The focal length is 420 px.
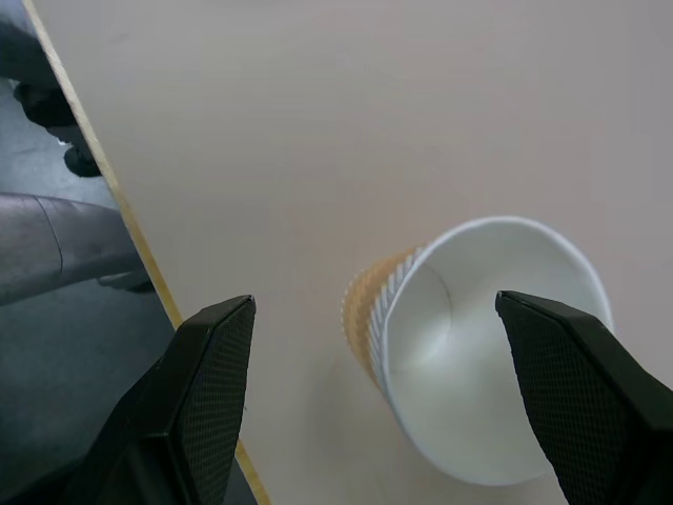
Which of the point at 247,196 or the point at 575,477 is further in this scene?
the point at 247,196

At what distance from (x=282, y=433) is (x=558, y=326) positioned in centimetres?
13.7

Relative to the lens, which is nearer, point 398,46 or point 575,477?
point 575,477

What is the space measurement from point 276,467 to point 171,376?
13.5cm

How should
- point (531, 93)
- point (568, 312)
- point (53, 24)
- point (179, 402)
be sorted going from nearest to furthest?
1. point (179, 402)
2. point (568, 312)
3. point (53, 24)
4. point (531, 93)

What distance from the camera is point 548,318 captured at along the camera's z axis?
81 mm

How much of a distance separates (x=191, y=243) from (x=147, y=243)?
0.059 feet

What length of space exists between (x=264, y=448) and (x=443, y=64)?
19.7 centimetres

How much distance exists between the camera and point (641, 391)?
63 millimetres

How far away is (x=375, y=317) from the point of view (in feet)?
0.389

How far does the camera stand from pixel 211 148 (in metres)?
0.183

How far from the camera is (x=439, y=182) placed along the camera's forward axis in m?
0.203

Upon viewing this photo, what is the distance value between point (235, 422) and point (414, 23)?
19.6 centimetres

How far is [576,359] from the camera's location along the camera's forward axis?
72 mm

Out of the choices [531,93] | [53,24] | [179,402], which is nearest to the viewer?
[179,402]

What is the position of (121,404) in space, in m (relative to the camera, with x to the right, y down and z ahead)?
(-0.033, 0.023, 0.064)

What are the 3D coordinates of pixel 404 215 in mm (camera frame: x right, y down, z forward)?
(34, -18, 198)

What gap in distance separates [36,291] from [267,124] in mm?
316

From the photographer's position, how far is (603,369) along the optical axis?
6.7 cm

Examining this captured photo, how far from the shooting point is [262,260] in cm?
18.5

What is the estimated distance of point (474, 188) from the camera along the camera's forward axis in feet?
0.678

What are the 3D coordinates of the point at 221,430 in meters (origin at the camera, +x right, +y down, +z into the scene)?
(-0.020, 0.033, 0.077)

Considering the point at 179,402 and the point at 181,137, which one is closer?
the point at 179,402
